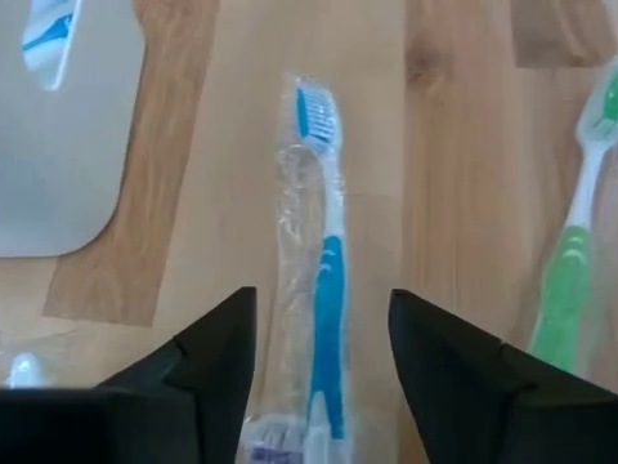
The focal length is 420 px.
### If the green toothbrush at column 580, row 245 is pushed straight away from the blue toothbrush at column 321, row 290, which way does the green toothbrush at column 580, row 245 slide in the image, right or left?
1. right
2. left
1

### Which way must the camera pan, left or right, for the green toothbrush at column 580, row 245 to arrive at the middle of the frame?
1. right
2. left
1

